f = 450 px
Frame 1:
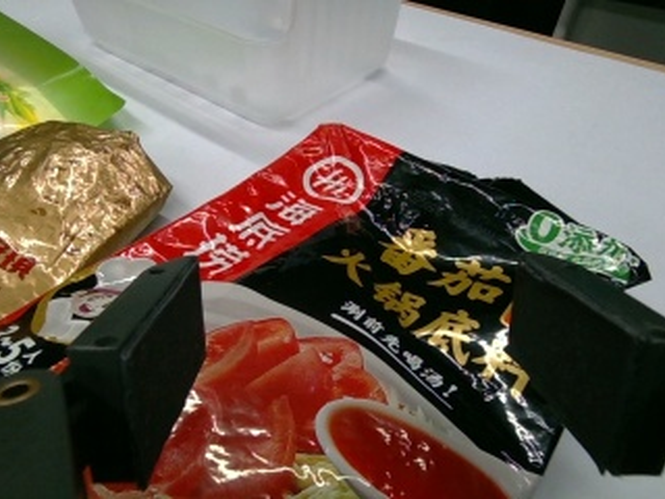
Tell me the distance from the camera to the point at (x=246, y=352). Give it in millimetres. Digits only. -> 117
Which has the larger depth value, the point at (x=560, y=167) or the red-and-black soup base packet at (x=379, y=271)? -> point at (x=560, y=167)
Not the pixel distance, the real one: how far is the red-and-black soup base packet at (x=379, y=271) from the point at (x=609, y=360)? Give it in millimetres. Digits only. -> 96
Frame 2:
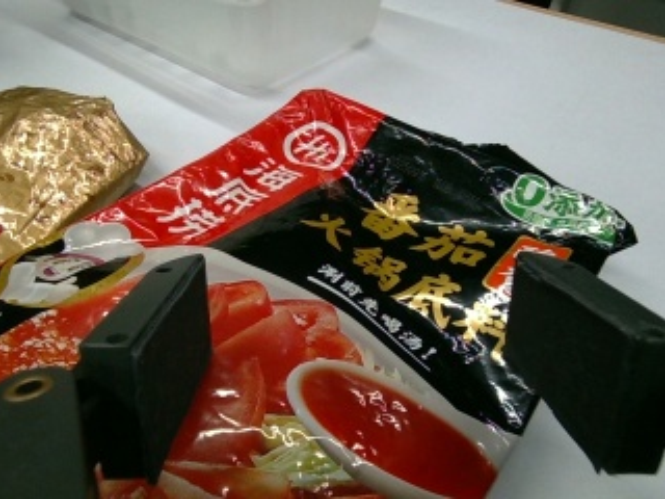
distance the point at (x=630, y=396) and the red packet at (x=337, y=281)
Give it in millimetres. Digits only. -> 77
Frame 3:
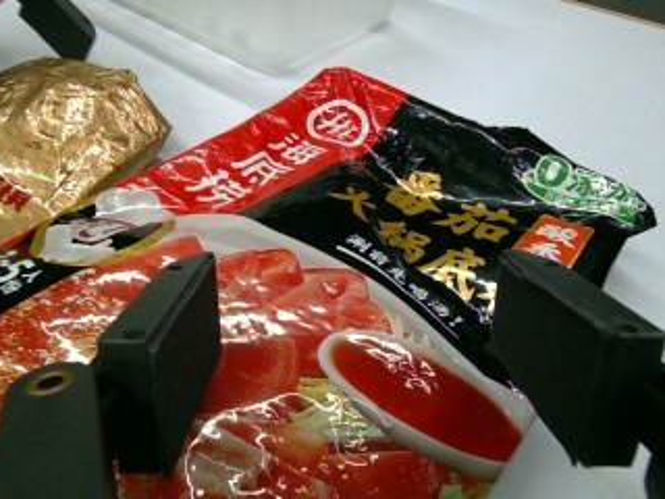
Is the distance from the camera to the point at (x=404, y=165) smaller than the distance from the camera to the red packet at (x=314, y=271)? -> no
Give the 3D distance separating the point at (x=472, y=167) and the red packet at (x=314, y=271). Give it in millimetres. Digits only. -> 83
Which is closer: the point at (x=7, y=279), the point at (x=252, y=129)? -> point at (x=7, y=279)
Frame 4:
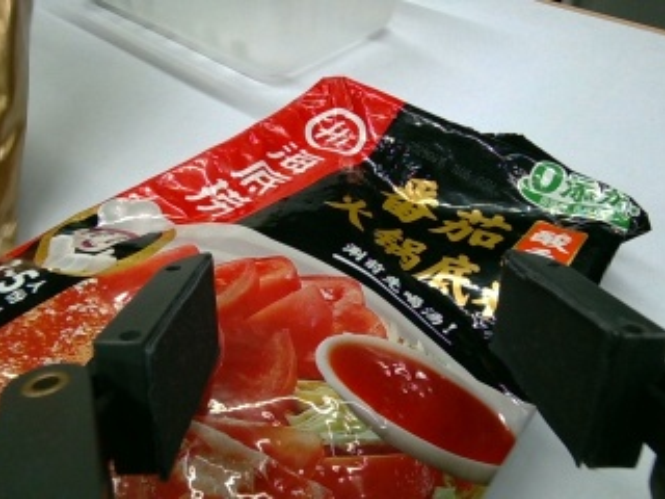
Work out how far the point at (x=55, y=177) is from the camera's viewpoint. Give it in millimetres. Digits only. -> 204
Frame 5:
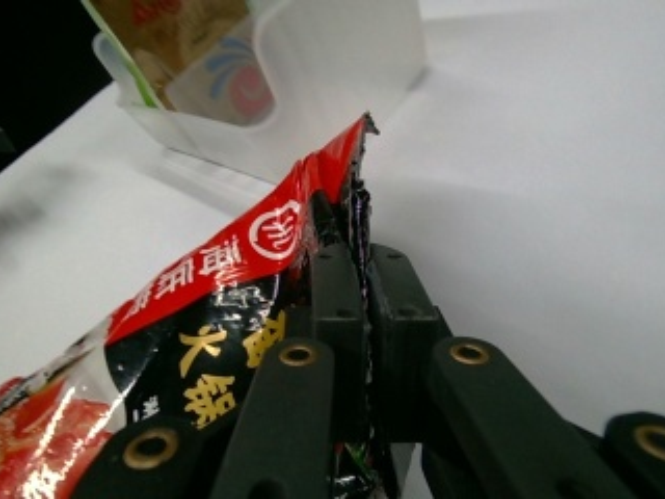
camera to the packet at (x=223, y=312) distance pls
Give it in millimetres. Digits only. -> 127
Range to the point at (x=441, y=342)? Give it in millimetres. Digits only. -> 74
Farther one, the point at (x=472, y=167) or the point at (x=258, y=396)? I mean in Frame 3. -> point at (x=472, y=167)
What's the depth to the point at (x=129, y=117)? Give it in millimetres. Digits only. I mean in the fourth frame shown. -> 239
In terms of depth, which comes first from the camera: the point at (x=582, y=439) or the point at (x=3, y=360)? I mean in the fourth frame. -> point at (x=582, y=439)
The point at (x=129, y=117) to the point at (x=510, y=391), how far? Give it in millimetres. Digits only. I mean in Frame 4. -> 225
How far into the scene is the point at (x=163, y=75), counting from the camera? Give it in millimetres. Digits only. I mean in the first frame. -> 307
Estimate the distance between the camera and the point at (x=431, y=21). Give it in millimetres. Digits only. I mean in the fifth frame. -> 330
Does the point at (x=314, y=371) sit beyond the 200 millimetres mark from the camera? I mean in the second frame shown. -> no
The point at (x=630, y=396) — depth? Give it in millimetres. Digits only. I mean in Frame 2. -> 65
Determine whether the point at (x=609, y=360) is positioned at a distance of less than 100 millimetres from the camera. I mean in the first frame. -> yes
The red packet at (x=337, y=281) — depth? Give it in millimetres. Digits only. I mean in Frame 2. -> 129
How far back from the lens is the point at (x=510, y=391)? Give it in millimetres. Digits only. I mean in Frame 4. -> 114
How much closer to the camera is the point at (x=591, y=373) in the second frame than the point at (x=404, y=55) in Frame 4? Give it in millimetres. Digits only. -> 233
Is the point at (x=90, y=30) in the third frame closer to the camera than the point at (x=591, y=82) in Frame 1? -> yes
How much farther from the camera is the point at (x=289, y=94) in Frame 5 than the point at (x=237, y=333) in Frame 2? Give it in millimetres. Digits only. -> 103
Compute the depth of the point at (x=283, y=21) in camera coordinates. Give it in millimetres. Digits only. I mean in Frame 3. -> 238
